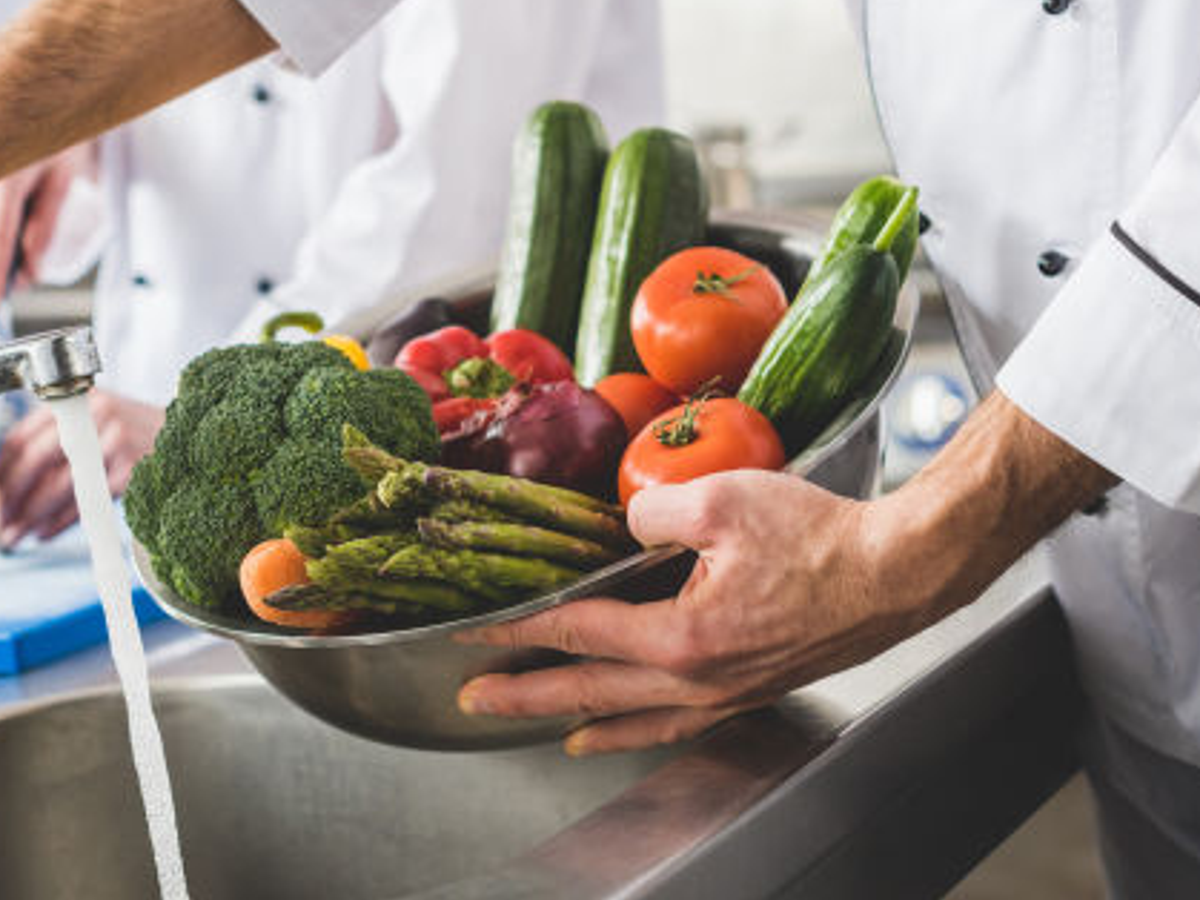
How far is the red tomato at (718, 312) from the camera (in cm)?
104.3
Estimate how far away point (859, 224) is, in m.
1.067
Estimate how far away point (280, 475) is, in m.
0.916
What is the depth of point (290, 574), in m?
0.885
